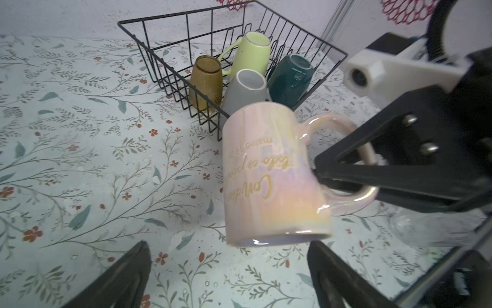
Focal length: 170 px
fingers to the mug near (274, 181) forward along the tool axis = 4.0 cm
lateral correction for the mug near (274, 181) = right
Tool tip up/down in camera frame to the mug near (274, 181) = up
